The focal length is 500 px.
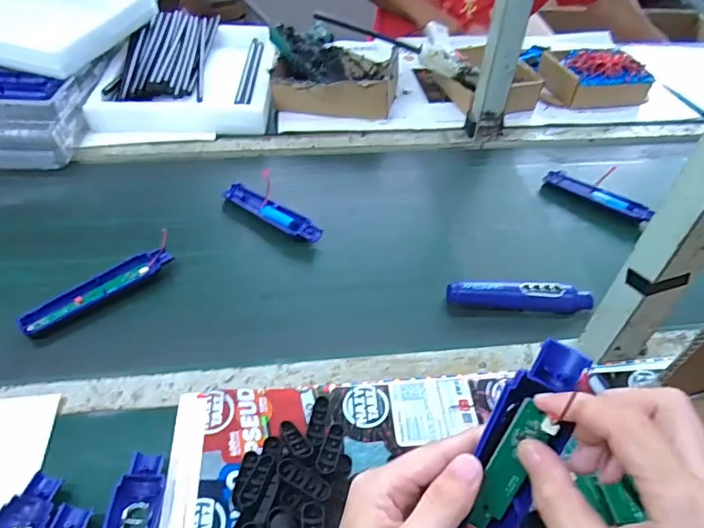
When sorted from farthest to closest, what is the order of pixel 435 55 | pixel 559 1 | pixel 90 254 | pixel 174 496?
pixel 559 1, pixel 435 55, pixel 90 254, pixel 174 496

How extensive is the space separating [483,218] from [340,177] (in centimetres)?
22.7

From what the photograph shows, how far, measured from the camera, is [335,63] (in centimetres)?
87.5

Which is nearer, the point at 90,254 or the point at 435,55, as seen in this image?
the point at 90,254

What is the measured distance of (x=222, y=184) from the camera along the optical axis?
73.4cm

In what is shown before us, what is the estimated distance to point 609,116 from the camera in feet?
3.117

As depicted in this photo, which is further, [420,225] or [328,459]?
[420,225]

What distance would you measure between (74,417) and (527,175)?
2.331 feet

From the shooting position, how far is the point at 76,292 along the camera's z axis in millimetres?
574

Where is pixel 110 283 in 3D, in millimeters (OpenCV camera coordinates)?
(-283, 23, 585)

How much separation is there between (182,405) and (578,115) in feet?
2.772

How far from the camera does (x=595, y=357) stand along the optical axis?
530mm

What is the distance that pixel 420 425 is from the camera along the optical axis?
467mm

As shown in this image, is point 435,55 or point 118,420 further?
point 435,55

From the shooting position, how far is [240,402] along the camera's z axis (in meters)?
0.471

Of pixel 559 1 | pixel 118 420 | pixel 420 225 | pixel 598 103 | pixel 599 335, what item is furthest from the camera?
pixel 559 1

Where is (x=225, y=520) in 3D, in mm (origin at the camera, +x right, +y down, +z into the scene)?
(-103, 209, 406)

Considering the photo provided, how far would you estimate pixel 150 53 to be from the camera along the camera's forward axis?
91.7 cm

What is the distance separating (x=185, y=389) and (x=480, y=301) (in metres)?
0.339

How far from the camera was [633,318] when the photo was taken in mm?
481

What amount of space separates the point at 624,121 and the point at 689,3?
5.432ft

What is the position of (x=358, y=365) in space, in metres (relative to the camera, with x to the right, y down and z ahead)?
(0.007, 0.108, 0.528)

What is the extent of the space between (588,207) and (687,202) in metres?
0.357
